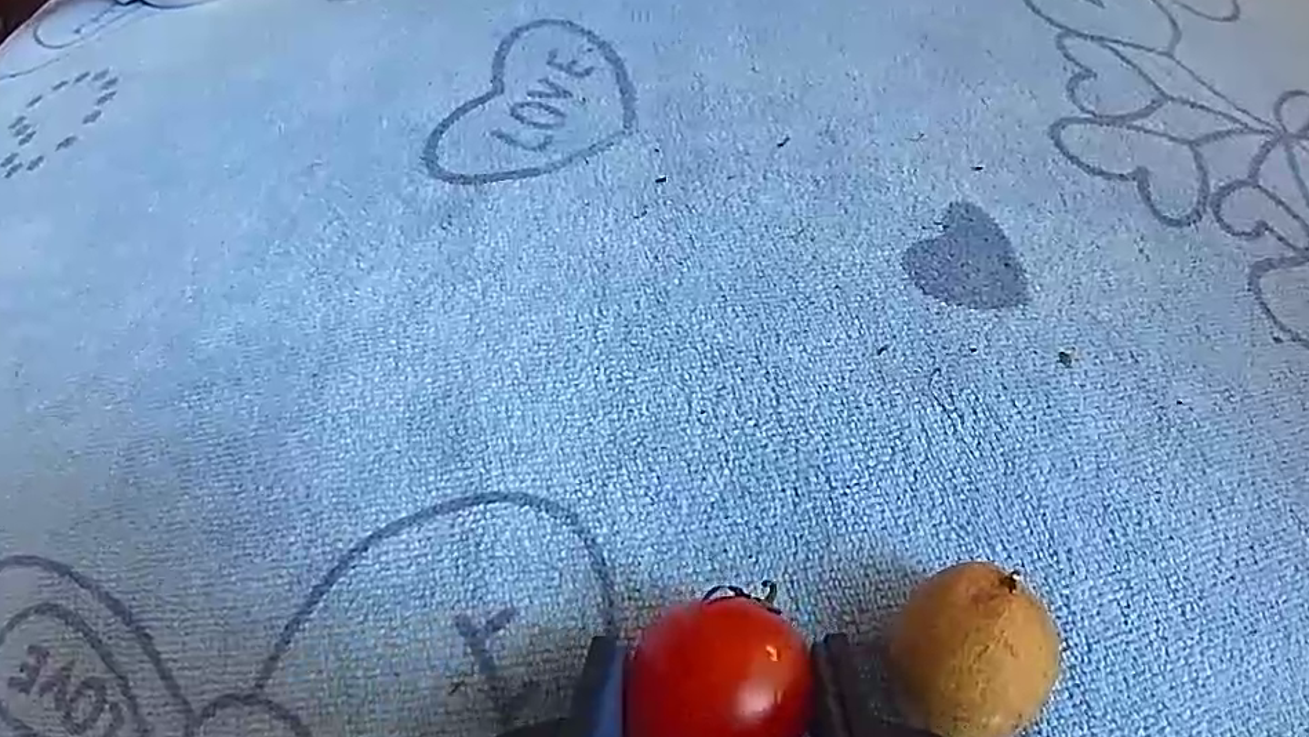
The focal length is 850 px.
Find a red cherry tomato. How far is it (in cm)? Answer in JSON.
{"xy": [723, 670], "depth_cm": 10.9}
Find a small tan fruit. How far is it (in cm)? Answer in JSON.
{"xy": [975, 652], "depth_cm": 11.4}
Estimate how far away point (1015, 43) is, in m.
0.256
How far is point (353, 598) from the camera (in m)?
0.135
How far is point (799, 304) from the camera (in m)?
0.179
